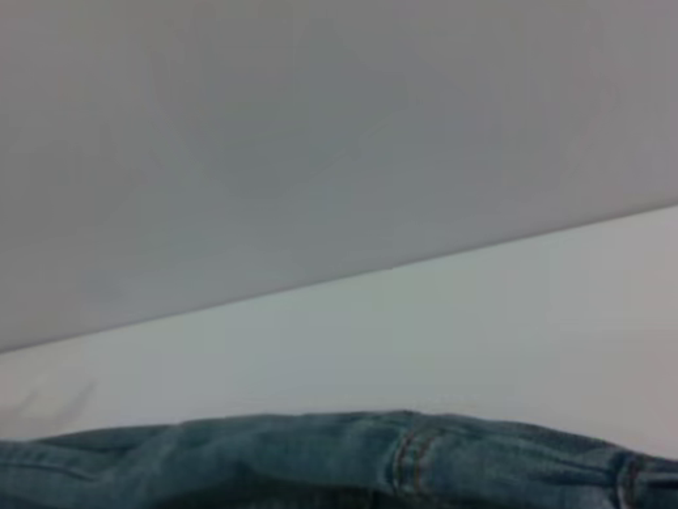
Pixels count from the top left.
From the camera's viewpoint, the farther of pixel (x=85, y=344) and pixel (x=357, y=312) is pixel (x=85, y=344).
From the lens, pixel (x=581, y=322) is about 33.4 centimetres away.
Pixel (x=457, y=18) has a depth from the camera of 33.7 centimetres.
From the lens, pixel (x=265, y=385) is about 41.7 centimetres away.
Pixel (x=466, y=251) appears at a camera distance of 41.8 centimetres.
